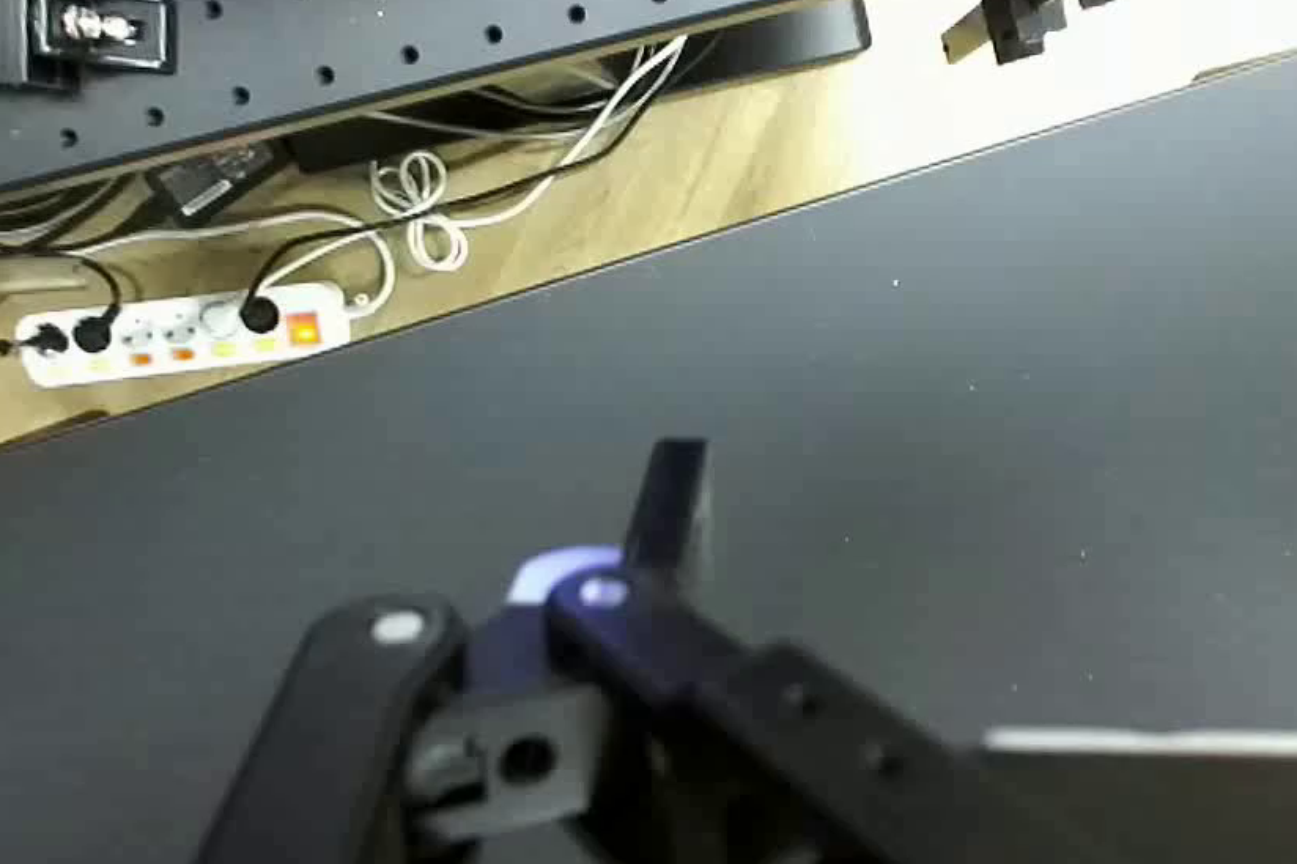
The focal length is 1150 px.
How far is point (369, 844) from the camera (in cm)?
8.2
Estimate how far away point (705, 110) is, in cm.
135.5
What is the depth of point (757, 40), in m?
1.33
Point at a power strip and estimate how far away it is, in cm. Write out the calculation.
Position in the image: (186, 332)
Opposite edges: (19, 354), (352, 316)
Size in the image = sqrt((352 - 19)^2 + (354 - 316)^2) = 335 px
Physical size ≈ 34.0 cm
Distance = focal length * physical size / size in the image = 1150 * 34.0 / 335 = 116.7 cm
